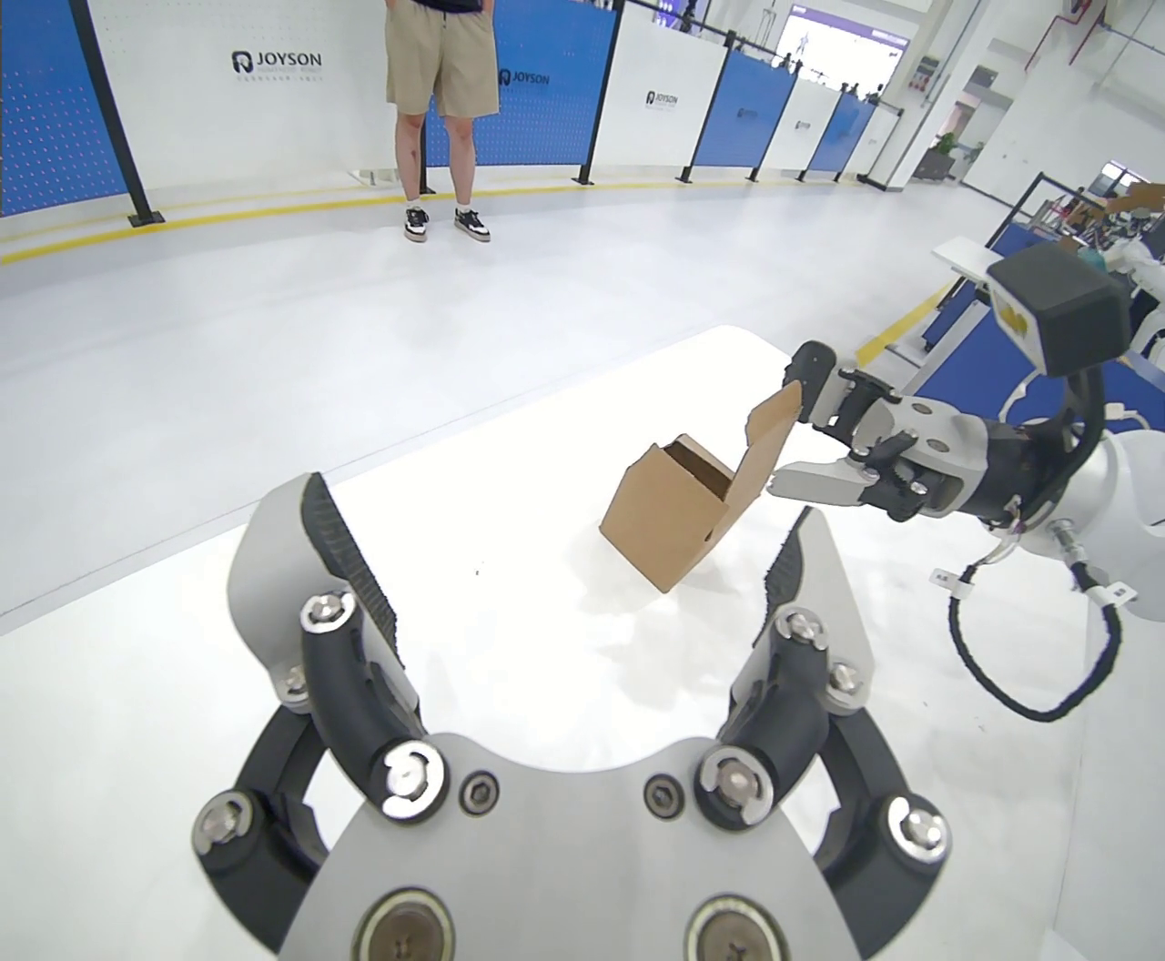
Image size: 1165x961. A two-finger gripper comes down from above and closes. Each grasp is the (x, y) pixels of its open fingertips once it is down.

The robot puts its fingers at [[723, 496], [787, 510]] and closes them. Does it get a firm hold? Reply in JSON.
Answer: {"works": false, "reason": "slips"}

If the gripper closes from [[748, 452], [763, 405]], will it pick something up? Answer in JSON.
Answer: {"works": false, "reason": "slips"}

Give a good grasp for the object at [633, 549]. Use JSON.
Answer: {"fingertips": [[699, 420], [792, 481]]}

